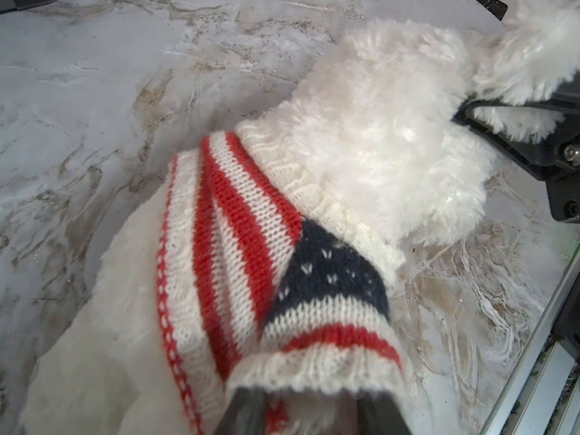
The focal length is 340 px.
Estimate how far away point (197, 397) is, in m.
0.103
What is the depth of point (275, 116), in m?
0.140
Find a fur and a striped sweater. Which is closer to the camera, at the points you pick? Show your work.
Fur: at (364, 126), depth ≈ 12.7 cm
Striped sweater: at (274, 272), depth ≈ 10.5 cm
Compare the depths: 10.5 < 12.7
Closer to the camera: striped sweater
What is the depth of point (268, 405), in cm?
8.5
